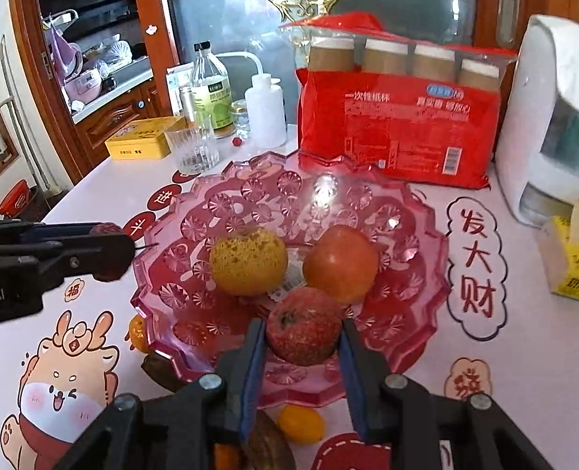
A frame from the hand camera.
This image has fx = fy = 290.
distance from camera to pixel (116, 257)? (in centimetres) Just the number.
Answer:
13
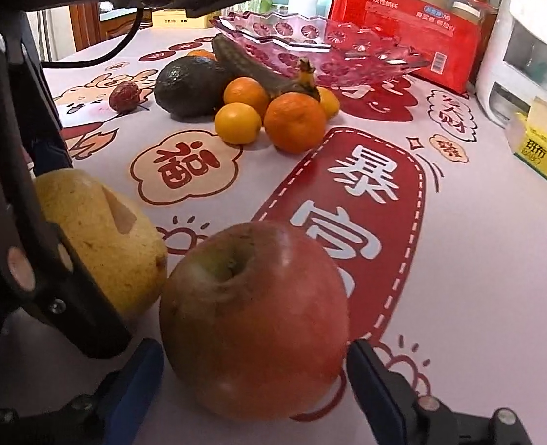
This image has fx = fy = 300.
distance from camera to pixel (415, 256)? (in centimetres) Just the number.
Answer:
17
